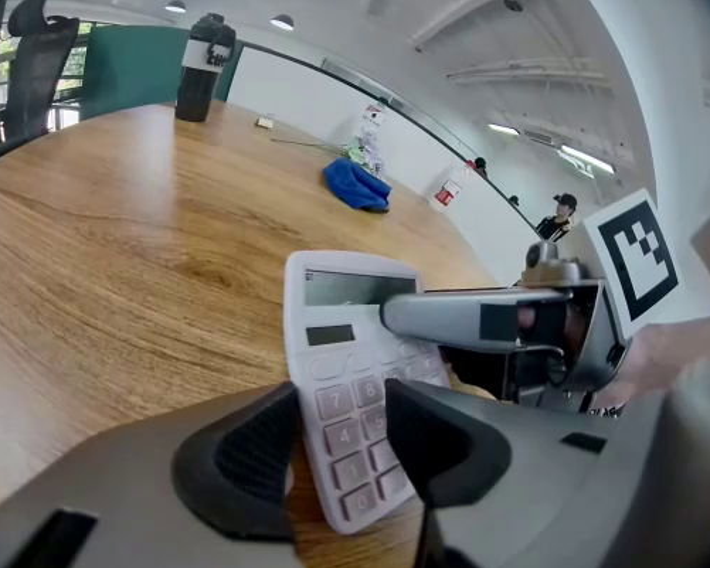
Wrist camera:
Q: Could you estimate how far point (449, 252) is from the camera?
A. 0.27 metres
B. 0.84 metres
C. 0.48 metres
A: C
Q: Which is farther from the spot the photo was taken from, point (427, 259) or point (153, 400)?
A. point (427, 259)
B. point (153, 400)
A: A
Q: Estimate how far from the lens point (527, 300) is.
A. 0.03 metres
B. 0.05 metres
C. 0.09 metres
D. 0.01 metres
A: C
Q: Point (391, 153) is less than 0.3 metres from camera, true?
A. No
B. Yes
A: A
